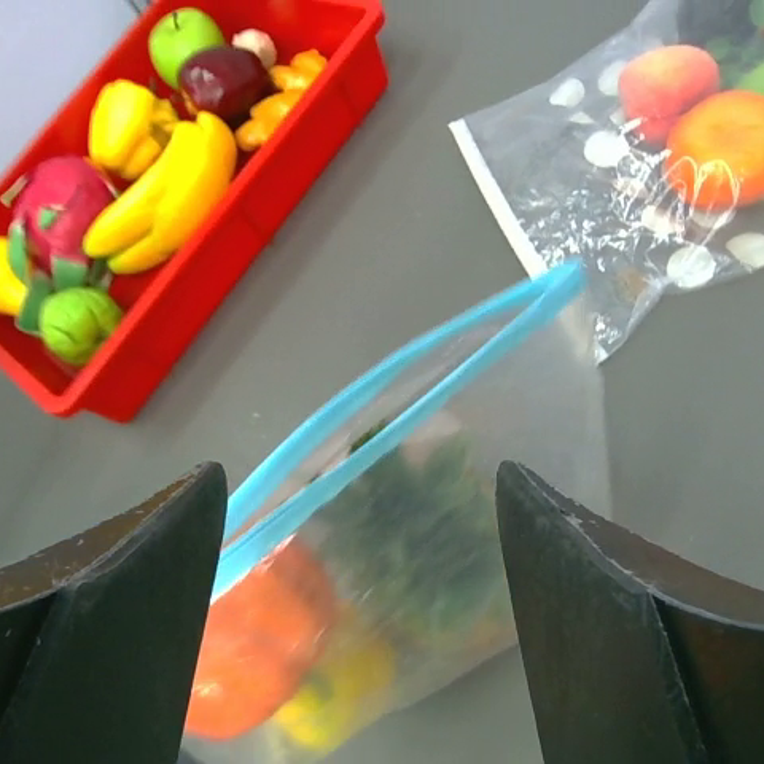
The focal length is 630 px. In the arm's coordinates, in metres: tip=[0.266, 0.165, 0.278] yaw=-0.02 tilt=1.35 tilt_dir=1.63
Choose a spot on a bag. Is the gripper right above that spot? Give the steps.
Bag: pixel (653, 175)
Going straight down, the gripper lands at: (507, 609)
Error right in the image ≈ 0.133 m
Error up in the image ≈ 0.284 m
Image right, in the arm's axes = (cos(yaw), sin(yaw)) = (cos(-0.02), sin(-0.02)) = (1.000, -0.020)
Image up, in the arm's axes = (-sin(yaw), cos(yaw)) = (0.020, 1.000)
Move = error right × image right + error up × image up = 0.133 × (1.000, -0.020) + 0.284 × (0.020, 1.000) = (0.139, 0.281) m
Target = tip + move = (0.266, 0.165) + (0.139, 0.281) = (0.405, 0.446) m
Distance to move = √(0.139² + 0.281²) = 0.313 m
Lined up (within 0.02 m)? 0.313 ≥ 0.02, so no
